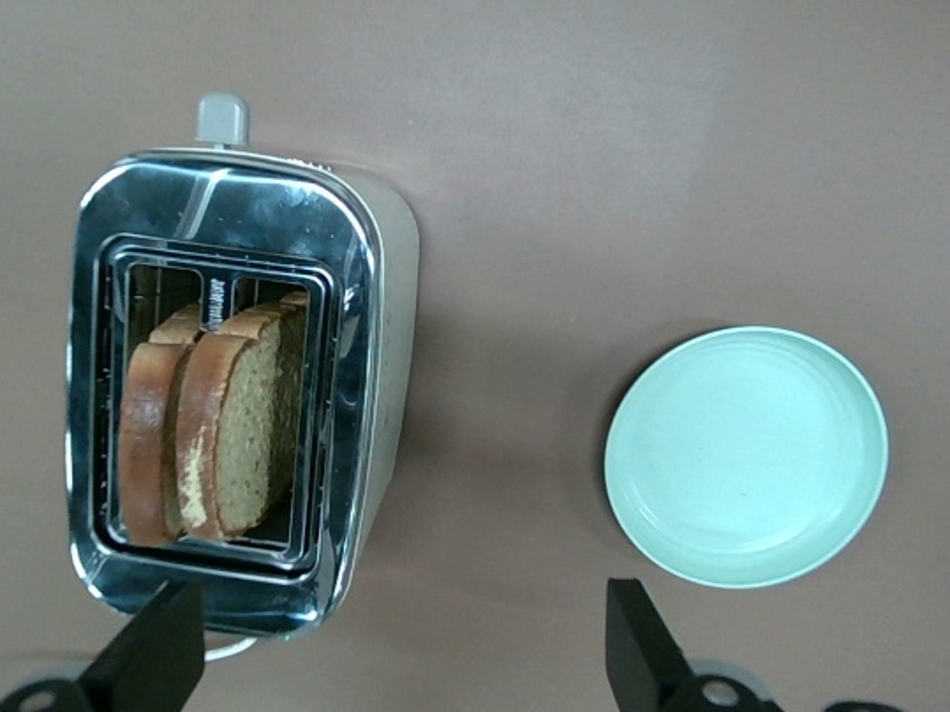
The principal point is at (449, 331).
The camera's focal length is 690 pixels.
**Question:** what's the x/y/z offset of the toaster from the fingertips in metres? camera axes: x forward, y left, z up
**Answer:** (0.150, 0.094, 0.110)

